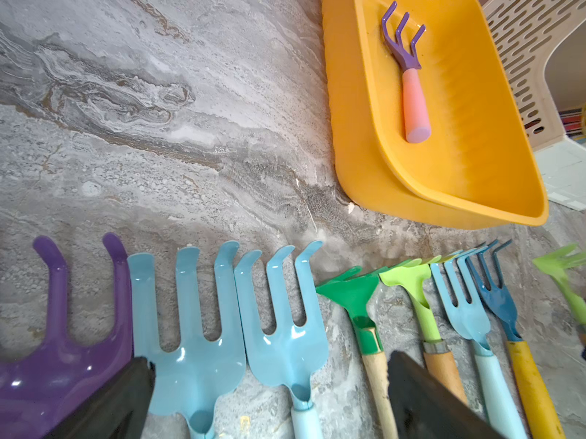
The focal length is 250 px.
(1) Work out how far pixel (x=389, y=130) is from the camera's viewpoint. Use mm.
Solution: Estimated at 308 mm.
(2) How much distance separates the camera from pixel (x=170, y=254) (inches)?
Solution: Close to 6.2 in.
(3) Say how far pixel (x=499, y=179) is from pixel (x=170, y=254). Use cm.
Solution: approx 35.5 cm
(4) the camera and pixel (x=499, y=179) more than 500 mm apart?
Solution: no
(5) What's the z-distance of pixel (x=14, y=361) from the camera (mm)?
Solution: 109 mm, roughly.
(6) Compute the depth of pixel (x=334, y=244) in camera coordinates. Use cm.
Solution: Maybe 22.6 cm.
